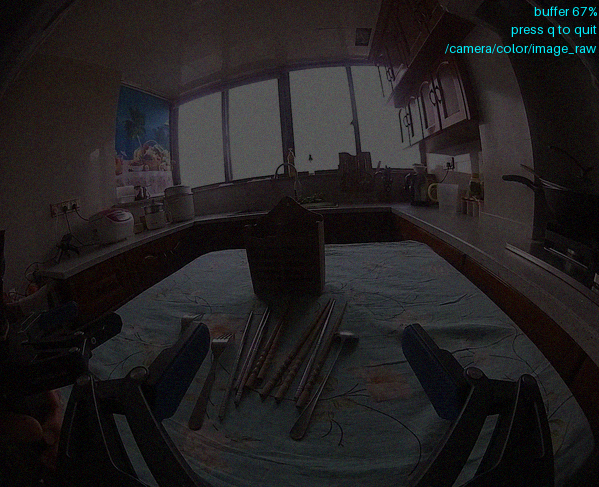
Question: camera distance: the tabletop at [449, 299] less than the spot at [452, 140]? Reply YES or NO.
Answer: YES.

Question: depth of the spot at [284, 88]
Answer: 1.861 m.

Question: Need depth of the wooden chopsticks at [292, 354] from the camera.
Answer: 0.272 m.

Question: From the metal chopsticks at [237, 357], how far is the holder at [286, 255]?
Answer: 0.213 m.

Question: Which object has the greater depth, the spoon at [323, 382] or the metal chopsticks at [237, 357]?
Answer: The metal chopsticks.

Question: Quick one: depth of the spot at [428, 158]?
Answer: 1.849 m.

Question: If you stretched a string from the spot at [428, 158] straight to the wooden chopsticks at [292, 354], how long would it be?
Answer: 2.251 m.

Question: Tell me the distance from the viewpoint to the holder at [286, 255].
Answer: 0.430 m.

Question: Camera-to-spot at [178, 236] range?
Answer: 1.432 m.

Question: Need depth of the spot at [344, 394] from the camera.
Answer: 0.207 m.

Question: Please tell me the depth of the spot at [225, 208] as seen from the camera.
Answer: 2.119 m.

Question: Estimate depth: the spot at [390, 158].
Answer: 1.947 m.

